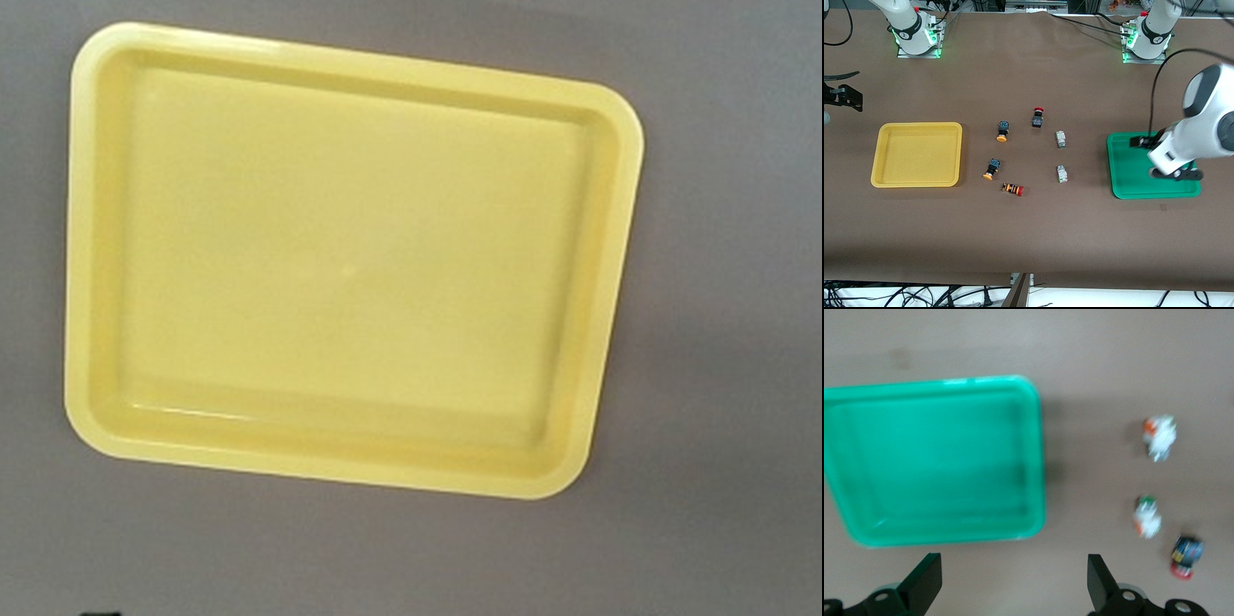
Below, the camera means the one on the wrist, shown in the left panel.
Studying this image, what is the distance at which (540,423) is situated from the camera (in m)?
0.574

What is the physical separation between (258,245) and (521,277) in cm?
16.7

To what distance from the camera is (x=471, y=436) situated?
0.577m

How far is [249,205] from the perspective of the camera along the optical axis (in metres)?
0.542

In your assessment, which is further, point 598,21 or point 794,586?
point 794,586

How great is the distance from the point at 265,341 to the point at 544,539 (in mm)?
235

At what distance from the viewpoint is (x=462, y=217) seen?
0.542 m

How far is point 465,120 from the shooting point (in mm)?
529

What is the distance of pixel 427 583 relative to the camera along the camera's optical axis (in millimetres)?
599

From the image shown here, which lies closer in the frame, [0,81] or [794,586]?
[0,81]

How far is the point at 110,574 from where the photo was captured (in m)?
0.598

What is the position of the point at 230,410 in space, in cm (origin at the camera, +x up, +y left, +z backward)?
(-6.8, 11.9, -57.2)

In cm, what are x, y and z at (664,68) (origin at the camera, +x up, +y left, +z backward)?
(14.6, -15.5, -52.0)

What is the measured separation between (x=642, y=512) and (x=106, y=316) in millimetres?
381

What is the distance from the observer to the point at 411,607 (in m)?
0.604

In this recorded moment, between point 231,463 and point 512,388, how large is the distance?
0.615 feet

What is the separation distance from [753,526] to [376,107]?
38.4cm

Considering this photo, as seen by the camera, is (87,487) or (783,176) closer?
(783,176)

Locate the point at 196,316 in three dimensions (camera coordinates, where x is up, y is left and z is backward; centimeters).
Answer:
(-0.6, 13.7, -55.8)

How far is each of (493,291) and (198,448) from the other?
8.36 inches

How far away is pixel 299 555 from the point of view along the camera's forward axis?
1.950 feet
